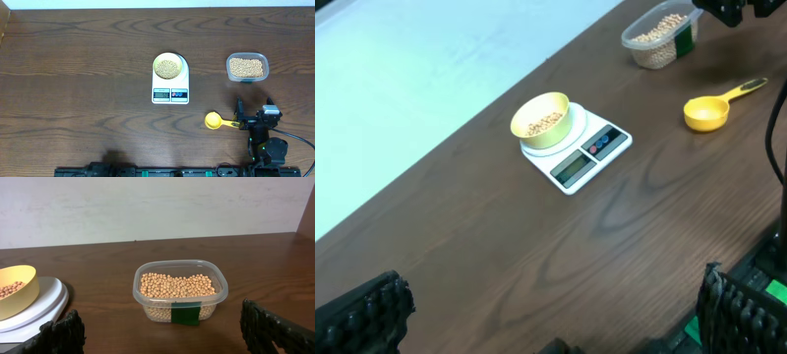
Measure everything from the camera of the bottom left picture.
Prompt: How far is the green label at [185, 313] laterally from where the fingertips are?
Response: 4.8 centimeters to the right

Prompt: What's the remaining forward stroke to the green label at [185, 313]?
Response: About 13.4 centimeters

